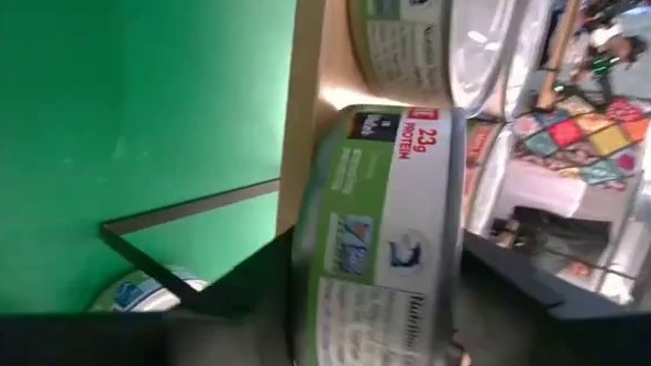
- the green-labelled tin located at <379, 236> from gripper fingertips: 1.2 in.
